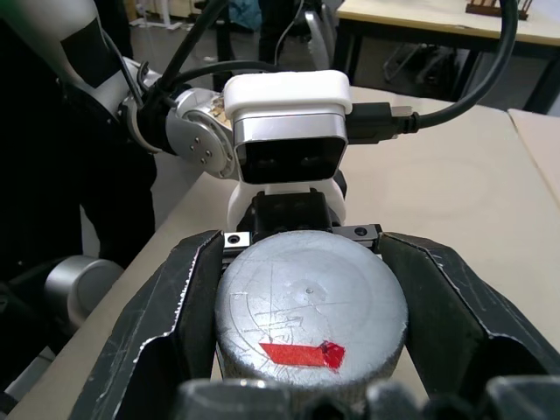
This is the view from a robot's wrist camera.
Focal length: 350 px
the lid at (311, 298) depth	8 cm
farther object (pixel (433, 306) | pixel (225, 141))	pixel (225, 141)
3D distance between pixel (225, 141) and the lid at (311, 298)	18 cm
